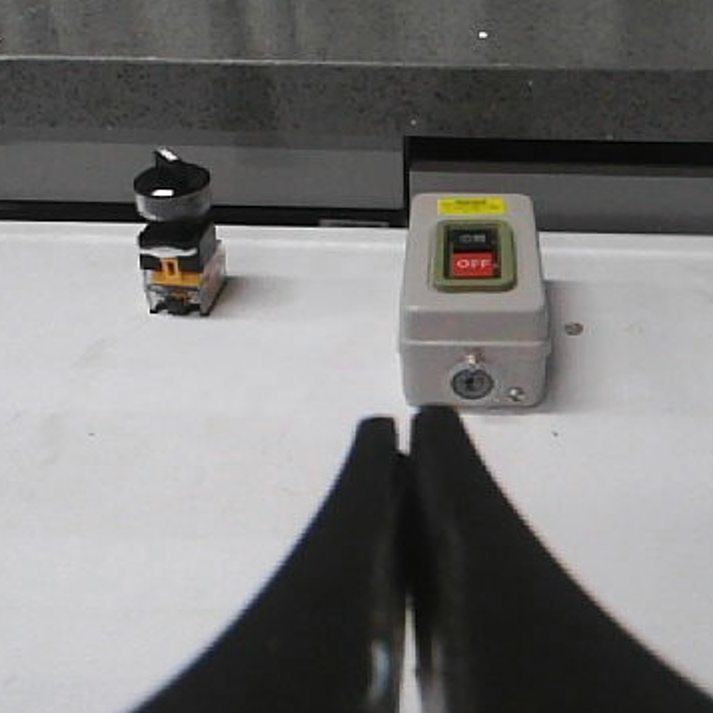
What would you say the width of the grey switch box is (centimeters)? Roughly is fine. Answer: Roughly 6 centimetres
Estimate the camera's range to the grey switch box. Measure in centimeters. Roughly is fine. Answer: Roughly 38 centimetres
